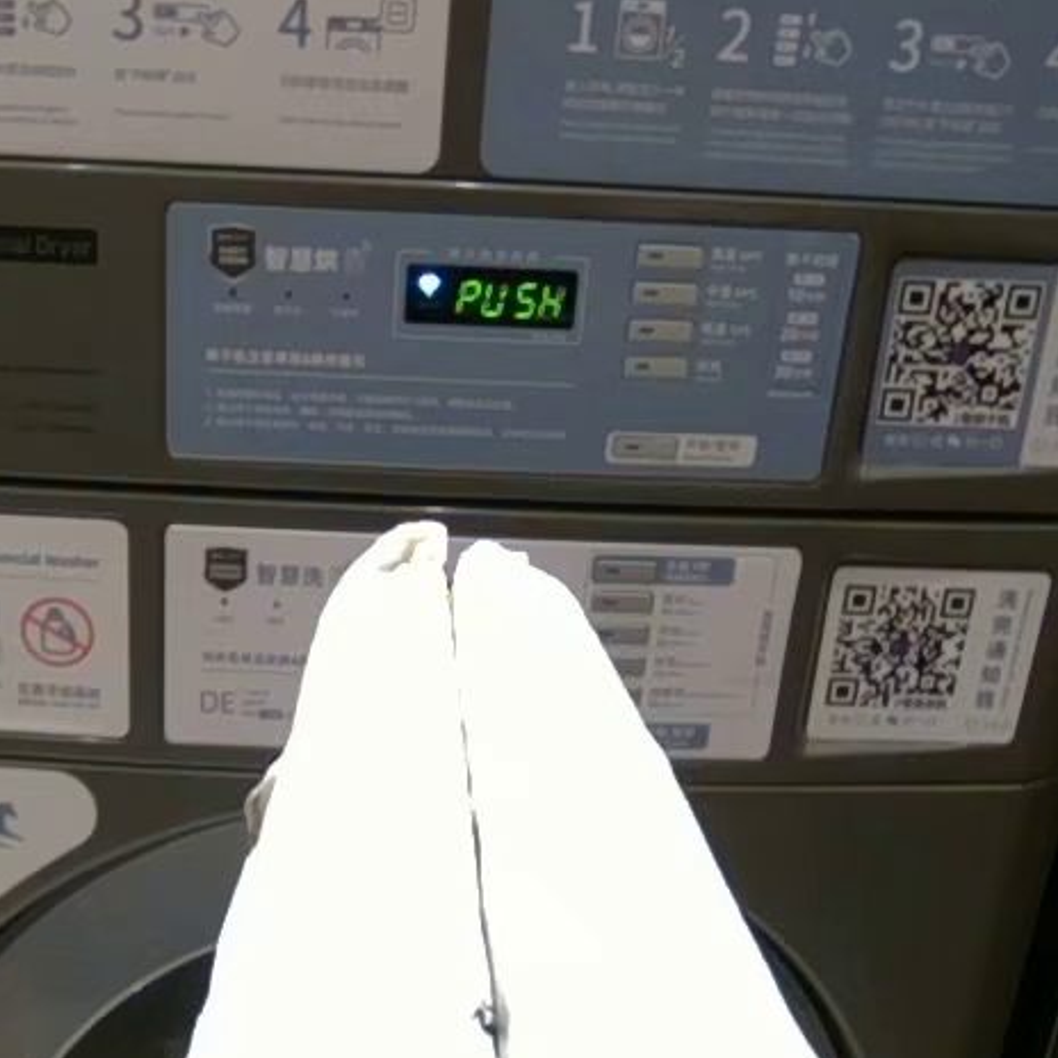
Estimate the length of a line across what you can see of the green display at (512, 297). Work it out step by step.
Physical span: about 7.0 cm
Edge pixels: (403, 293), (574, 300)
Apparent span = sqrt((574 - 403)^2 + (300 - 293)^2) = 171 px
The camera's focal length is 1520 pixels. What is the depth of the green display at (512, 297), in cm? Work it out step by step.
Distance from the camera = focal length * physical span / apparent span = 1520 * 7.0 / 171 = 62.2 cm
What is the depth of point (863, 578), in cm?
67.2
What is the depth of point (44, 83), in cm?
58.2
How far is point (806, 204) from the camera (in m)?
0.601
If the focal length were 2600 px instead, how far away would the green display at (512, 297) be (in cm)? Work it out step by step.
Distance from the camera = focal length * physical span / apparent span = 2600 * 7.0 / 171 = 106.4 cm
